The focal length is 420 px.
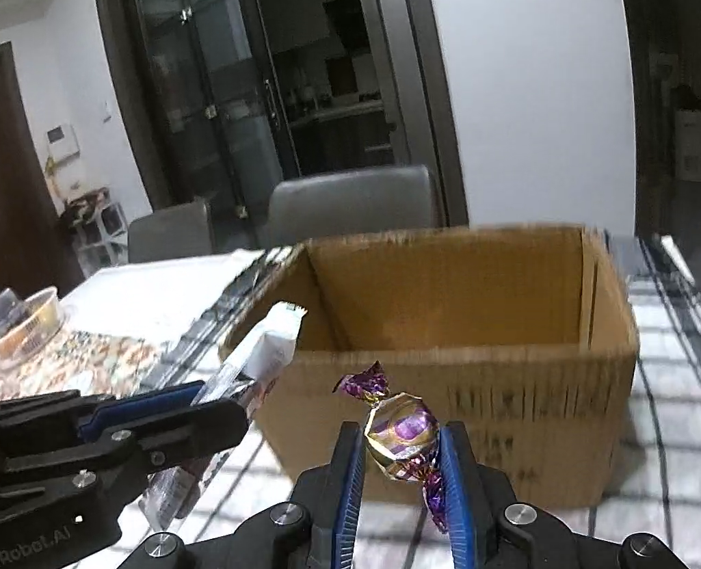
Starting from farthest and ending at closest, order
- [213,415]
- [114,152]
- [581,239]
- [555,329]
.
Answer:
1. [114,152]
2. [555,329]
3. [581,239]
4. [213,415]

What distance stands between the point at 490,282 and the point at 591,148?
3.717ft

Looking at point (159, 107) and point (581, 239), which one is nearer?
point (581, 239)

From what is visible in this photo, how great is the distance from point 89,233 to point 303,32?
2616 mm

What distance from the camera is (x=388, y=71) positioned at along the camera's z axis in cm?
152.5

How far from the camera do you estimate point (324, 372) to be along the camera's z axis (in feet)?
0.71

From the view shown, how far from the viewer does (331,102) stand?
12.326 ft

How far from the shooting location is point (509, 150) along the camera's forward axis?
49.59 inches

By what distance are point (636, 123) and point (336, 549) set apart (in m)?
1.42

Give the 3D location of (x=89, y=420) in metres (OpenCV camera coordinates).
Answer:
(-0.101, 0.049, 0.133)

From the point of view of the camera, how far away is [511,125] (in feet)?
3.98

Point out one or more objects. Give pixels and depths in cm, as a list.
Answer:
- purple-and-gold wrapped candy [403, 431]: 11.6 cm
- bar [266, 356]: 15.7 cm

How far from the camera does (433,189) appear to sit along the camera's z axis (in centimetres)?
72.3

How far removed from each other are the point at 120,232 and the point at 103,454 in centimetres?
241.0

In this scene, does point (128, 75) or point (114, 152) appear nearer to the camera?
point (128, 75)

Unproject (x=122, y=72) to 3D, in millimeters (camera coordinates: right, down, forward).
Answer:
(-1179, -1083, 1722)

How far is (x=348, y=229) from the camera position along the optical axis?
79.2 centimetres

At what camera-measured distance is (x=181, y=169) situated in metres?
2.00
